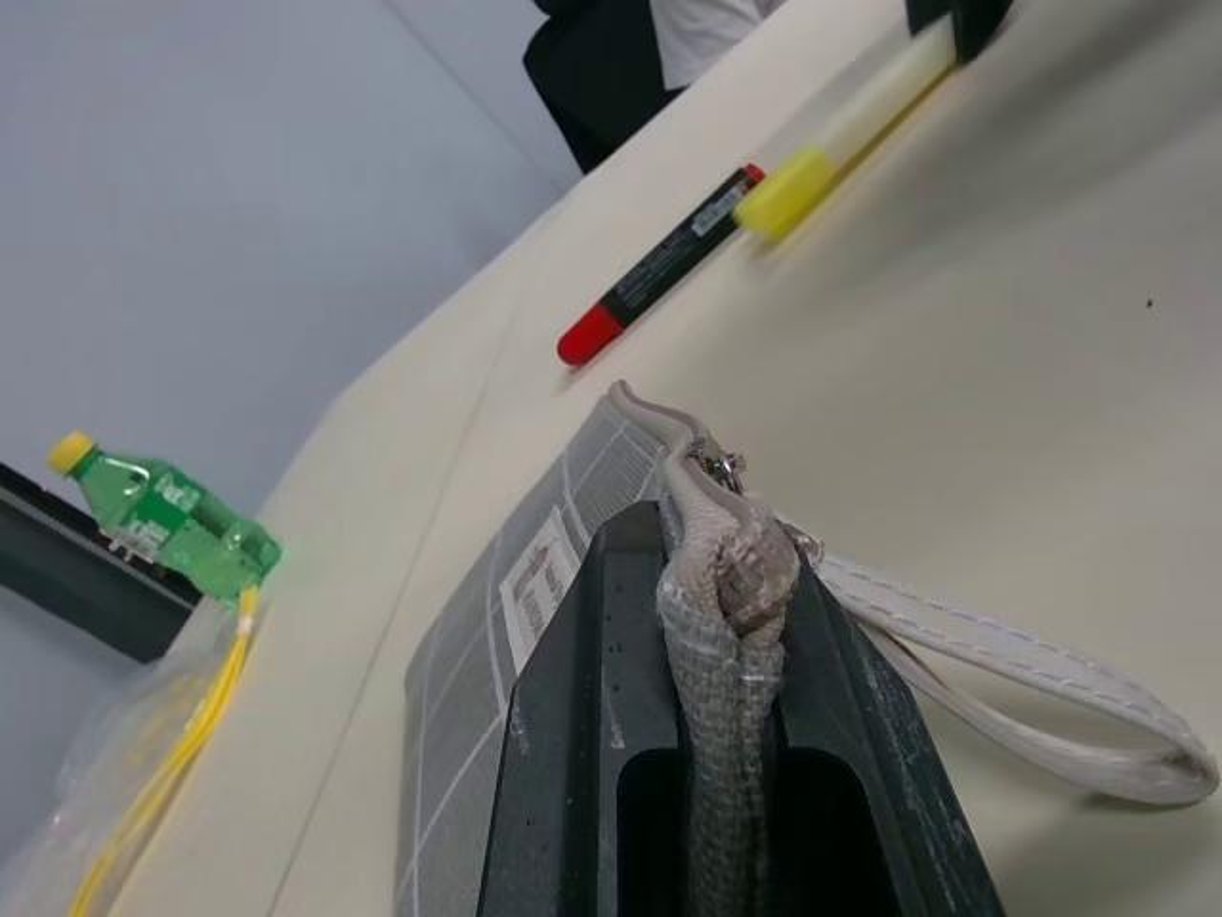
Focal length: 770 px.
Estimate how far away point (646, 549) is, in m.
0.078
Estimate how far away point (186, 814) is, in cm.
36.1
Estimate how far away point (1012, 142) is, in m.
0.228
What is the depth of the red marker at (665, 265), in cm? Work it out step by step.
Real span: about 12.6 cm
Endpoints: (565, 360), (763, 174)
Span in pixels = sqrt((763 - 565)^2 + (360 - 174)^2) = 272 px
Distance = focal length * real span / span in pixels = 770 * 12.6 / 272 = 35.7 cm
